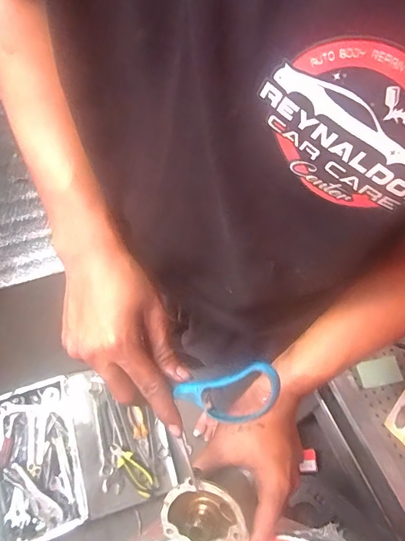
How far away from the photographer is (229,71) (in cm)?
18.6

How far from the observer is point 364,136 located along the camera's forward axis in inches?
6.54

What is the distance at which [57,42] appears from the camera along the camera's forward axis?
0.795 feet

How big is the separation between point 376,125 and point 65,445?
3.995 feet

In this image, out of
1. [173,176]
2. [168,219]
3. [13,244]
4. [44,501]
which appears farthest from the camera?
[13,244]

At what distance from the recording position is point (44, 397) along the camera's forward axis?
1.199 meters

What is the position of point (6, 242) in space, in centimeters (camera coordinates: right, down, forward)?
(-72.5, -10.2, 154.0)

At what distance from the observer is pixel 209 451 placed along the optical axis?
0.359m

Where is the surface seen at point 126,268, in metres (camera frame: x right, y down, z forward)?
(-0.062, -0.001, 0.336)

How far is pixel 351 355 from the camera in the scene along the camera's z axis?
0.344m

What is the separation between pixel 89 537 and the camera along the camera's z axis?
1060mm

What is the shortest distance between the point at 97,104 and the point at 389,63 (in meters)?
0.188

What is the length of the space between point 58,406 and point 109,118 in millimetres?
1098

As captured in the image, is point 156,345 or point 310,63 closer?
point 310,63

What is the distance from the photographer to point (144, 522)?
3.591ft

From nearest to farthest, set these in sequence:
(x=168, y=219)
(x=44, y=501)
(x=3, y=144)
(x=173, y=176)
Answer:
(x=173, y=176) < (x=168, y=219) < (x=44, y=501) < (x=3, y=144)

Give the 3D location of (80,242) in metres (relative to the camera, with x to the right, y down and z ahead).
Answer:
(-0.100, -0.022, 0.338)

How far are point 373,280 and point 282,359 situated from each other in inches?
4.50

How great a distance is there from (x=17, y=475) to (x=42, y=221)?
0.895 meters

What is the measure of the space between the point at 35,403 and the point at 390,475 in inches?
39.30

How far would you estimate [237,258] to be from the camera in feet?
0.967

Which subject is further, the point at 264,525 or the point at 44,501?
the point at 44,501
